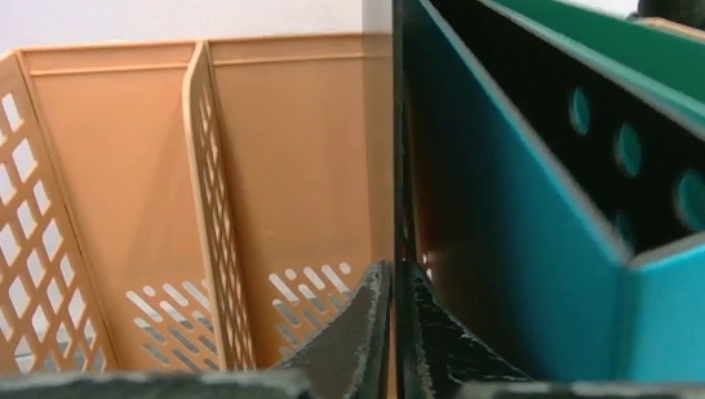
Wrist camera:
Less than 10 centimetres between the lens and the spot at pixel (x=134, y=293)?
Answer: nope
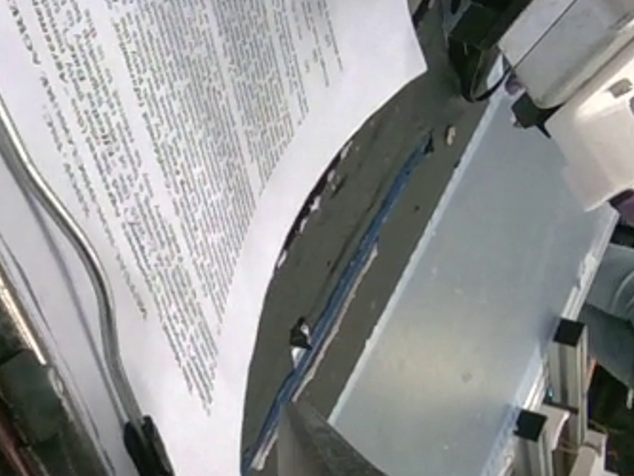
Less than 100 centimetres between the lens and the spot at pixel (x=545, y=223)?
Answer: yep
